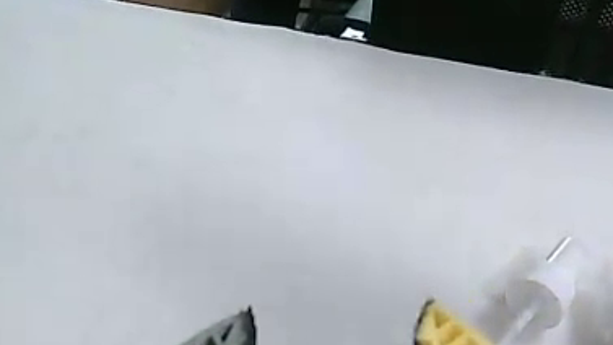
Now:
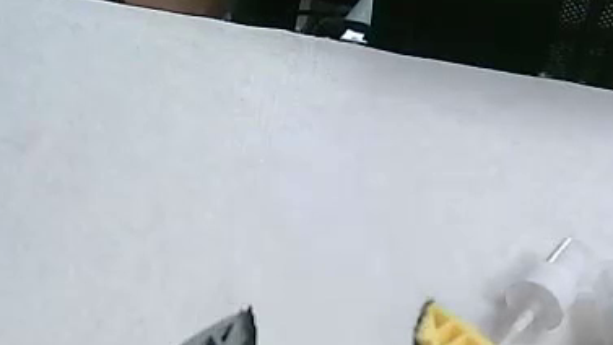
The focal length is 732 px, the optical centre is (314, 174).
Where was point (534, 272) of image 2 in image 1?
[533, 271]
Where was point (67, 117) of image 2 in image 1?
[66, 115]
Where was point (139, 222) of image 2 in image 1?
[138, 219]
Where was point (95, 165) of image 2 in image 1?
[94, 162]
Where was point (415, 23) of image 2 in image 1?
[415, 21]
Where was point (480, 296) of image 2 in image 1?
[479, 294]
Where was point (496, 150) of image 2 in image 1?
[497, 149]
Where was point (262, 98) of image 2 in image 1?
[262, 96]
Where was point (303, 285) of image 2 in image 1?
[303, 283]
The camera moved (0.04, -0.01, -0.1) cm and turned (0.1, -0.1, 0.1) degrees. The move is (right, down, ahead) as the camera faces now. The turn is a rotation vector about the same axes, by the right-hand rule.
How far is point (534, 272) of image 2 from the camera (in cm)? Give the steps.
In image 1: (533, 271)
Lens distortion: small
Corrected for the turn = (533, 271) rotated by (-0.1, 0.1, -0.1) degrees = (535, 272)
Parallax in x = 535 - 534 = 1 px, too small to triangulate
Estimated depth ≈ 32.6 cm
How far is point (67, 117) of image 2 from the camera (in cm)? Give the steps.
In image 1: (66, 115)
Lens distortion: small
Corrected for the turn = (66, 115) rotated by (-0.1, 0.1, -0.1) degrees = (67, 117)
Parallax in x = 67 - 67 = 0 px, too small to triangulate
Estimated depth ≈ 40.9 cm
